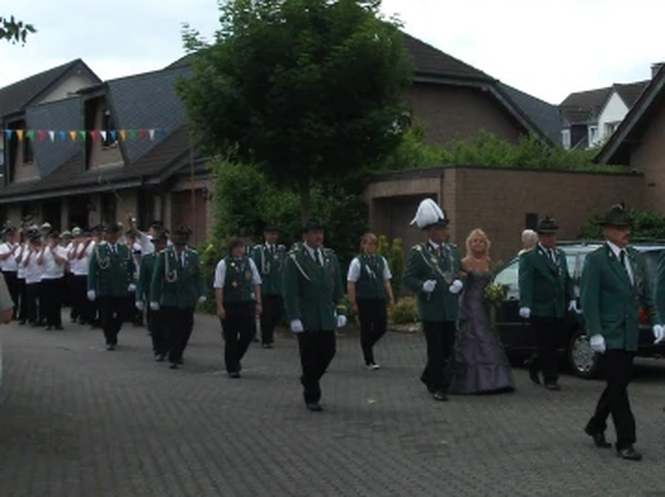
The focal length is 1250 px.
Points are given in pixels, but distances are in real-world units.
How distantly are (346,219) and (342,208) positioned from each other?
0.97ft

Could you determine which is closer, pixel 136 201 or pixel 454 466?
pixel 454 466

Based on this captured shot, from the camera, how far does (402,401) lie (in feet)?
45.7

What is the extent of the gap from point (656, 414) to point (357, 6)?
13.0 meters

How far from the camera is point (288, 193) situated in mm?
28432

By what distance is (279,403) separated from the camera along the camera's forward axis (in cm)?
1394

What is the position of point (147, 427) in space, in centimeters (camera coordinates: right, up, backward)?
(-177, -172, -1235)

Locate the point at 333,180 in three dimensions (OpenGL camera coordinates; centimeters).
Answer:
(2, 137, -2529)

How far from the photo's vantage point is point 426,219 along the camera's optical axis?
15.4 metres

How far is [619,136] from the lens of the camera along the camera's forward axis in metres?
28.9

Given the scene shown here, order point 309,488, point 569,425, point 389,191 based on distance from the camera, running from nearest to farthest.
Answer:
point 309,488 < point 569,425 < point 389,191

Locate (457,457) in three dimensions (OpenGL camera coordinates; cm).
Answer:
(103, -171, -1030)

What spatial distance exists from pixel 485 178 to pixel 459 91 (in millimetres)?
12840

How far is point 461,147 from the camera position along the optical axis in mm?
30949

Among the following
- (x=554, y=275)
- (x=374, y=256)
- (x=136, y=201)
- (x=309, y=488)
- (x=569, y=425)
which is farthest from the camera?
(x=136, y=201)

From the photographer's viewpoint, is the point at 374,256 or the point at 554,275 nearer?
the point at 554,275

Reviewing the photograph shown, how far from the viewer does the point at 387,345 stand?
20.8 metres

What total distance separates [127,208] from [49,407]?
27.1m

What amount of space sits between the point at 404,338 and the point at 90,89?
906 inches

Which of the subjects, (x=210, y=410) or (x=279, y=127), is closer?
(x=210, y=410)

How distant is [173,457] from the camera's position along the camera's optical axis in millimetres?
10623

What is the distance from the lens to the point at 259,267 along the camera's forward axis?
66.7 feet

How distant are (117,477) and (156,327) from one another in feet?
30.9
